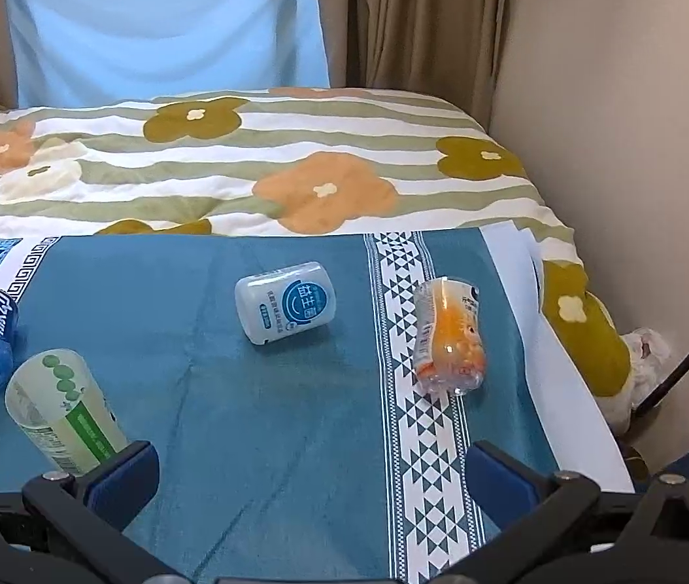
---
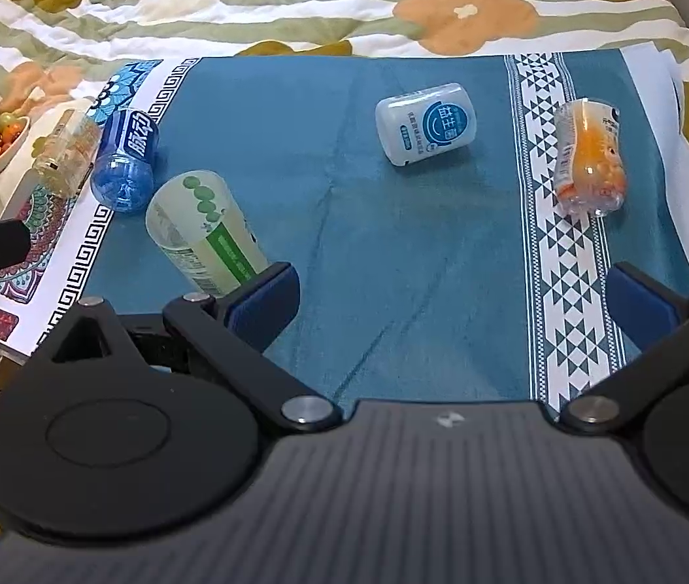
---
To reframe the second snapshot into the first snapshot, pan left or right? Right
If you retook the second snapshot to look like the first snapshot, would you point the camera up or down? Up
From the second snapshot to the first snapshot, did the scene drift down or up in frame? Down
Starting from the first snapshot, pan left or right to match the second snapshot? Left
